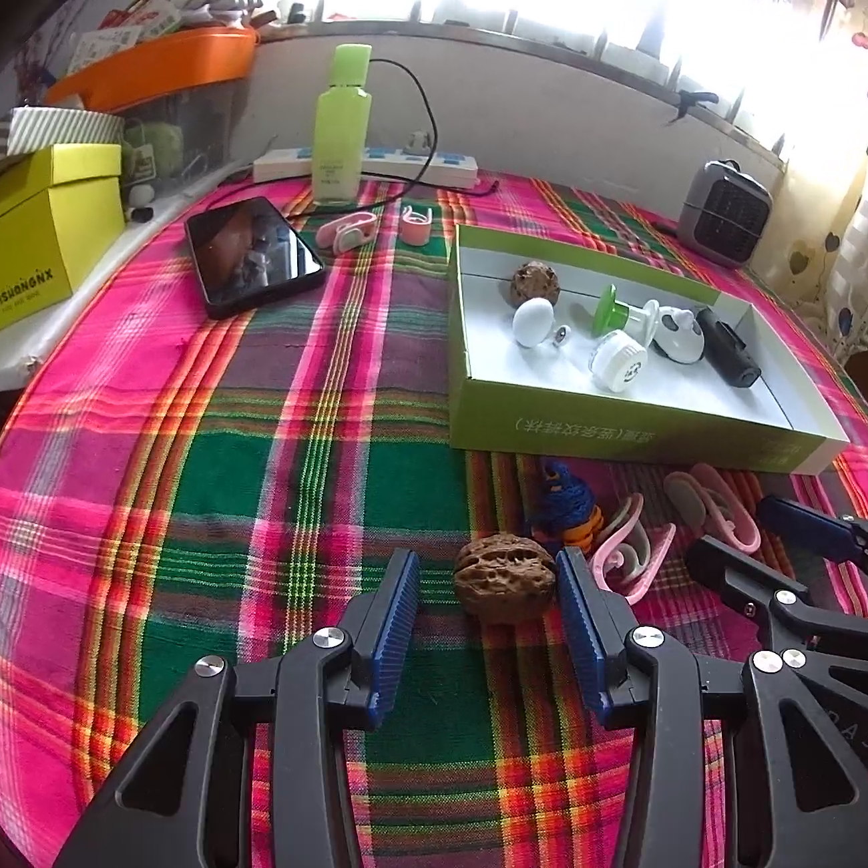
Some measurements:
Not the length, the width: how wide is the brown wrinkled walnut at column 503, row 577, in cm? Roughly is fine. about 3 centimetres
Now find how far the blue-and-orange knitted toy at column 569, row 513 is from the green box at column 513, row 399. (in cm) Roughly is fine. about 4 centimetres
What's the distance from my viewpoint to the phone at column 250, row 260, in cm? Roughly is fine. about 20 centimetres
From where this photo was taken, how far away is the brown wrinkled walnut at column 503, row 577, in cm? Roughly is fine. about 11 centimetres
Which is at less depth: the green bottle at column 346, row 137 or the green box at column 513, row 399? the green box
